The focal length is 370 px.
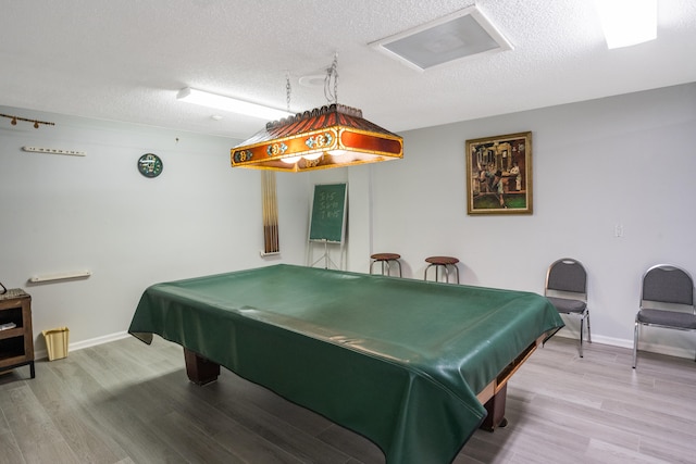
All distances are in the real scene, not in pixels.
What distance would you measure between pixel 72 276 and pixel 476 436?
13.2 ft

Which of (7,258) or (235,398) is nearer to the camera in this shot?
(235,398)

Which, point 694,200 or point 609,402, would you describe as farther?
point 694,200

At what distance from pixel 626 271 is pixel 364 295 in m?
2.68

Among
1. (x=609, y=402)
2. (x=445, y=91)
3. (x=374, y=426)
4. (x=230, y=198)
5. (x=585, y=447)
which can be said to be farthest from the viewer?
(x=230, y=198)

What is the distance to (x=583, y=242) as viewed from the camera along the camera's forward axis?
379 cm

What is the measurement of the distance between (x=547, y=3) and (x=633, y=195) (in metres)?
2.48

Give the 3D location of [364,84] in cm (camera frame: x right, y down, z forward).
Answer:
(13, -117, 296)

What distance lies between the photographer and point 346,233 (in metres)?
5.82

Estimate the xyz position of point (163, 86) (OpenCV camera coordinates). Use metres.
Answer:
(-1.45, -1.15, 2.95)

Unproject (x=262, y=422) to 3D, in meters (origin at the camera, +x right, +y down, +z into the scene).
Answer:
(-0.56, 1.25, 2.45)

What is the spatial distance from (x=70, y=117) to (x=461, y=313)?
4.18m

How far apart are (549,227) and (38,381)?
4.97 metres

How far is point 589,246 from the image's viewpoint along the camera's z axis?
3.75 metres

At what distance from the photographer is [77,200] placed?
12.7 feet

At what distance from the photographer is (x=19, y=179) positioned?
139 inches

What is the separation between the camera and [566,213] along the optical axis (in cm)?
387

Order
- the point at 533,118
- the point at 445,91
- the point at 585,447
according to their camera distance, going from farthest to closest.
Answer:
the point at 533,118 > the point at 445,91 > the point at 585,447

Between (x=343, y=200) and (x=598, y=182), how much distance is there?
327cm

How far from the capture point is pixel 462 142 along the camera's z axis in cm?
447

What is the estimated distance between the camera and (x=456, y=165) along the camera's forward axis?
179 inches

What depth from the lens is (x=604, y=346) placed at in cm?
365

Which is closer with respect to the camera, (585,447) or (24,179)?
(585,447)
